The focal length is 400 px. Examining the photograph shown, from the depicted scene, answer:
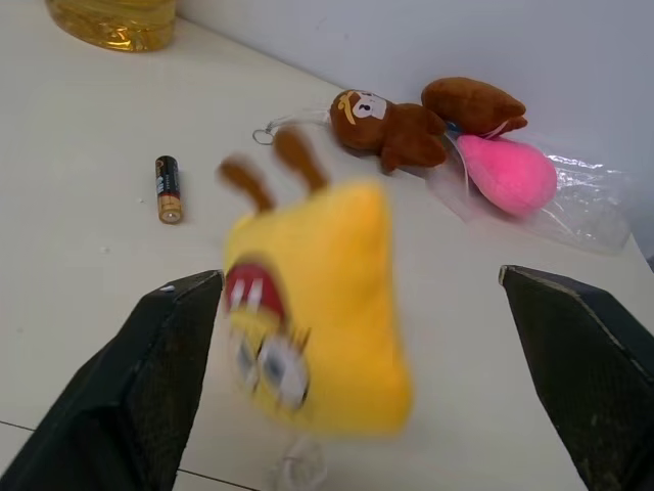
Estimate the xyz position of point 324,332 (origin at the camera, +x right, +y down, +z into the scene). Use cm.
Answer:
(0.1, 2.8, 12.7)

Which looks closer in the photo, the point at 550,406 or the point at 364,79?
the point at 550,406

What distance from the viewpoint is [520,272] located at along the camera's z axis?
3.77 inches

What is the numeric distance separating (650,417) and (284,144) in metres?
0.286

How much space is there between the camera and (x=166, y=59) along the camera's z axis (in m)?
0.353

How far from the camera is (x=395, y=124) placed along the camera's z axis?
342mm

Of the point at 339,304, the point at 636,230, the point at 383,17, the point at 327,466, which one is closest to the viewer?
the point at 339,304

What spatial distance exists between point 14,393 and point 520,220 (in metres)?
0.390

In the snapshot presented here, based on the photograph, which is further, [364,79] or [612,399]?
[364,79]

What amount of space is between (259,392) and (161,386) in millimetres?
100

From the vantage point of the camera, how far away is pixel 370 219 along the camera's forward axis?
4.80 inches

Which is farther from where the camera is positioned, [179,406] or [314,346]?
[314,346]

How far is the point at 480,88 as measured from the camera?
355 mm

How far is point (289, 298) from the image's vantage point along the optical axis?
132mm

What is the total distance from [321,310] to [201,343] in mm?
48

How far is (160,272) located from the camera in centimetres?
21.0

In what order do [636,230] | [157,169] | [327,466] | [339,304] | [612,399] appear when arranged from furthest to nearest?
[636,230] → [157,169] → [327,466] → [339,304] → [612,399]

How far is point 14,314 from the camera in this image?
170 mm

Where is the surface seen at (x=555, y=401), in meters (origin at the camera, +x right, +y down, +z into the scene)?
(0.046, 0.031, 0.079)

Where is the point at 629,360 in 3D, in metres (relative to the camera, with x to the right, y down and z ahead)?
(0.047, 0.018, 0.061)

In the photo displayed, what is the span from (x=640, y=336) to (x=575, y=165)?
40.9cm

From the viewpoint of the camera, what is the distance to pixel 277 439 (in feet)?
0.565

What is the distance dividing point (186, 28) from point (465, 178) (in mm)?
315
